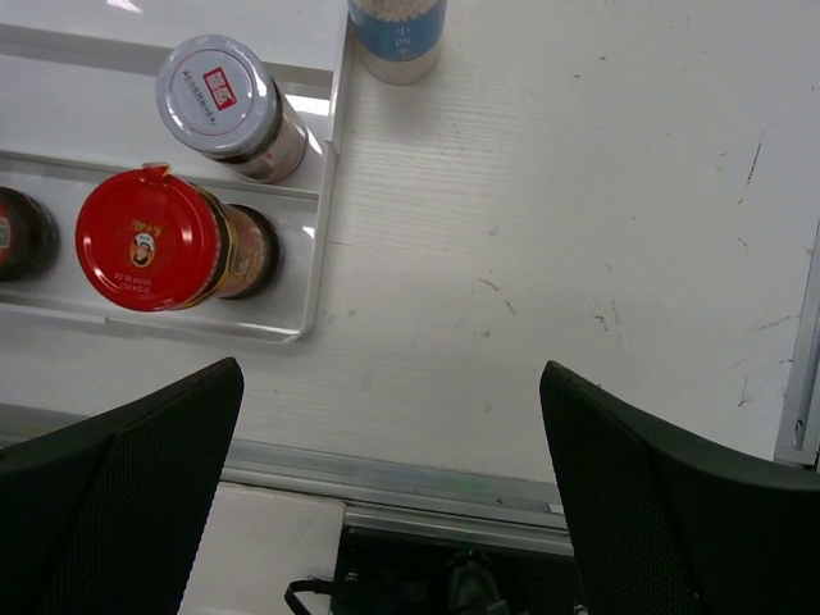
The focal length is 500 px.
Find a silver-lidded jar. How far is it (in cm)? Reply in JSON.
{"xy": [223, 108], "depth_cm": 26.3}
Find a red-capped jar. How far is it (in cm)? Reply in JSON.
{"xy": [163, 246], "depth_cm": 22.8}
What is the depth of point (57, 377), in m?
0.377
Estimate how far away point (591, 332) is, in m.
0.369
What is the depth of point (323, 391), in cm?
37.5
